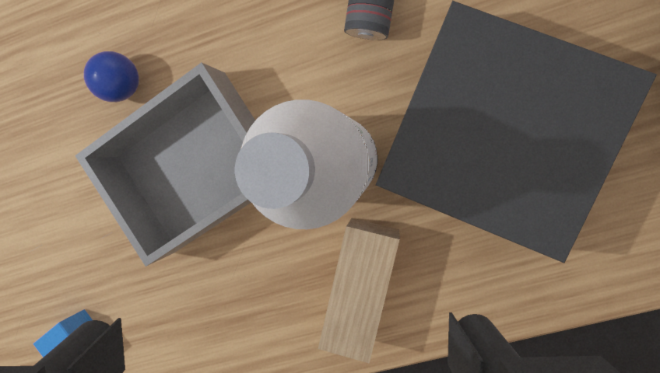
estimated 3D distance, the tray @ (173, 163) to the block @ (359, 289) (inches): 7.3
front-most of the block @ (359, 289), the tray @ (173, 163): block
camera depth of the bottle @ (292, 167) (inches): 7.0
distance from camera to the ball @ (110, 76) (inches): 13.7
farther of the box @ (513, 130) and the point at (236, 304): point at (236, 304)
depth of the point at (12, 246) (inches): 16.3
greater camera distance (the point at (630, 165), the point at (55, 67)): point at (55, 67)
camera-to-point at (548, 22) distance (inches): 13.1
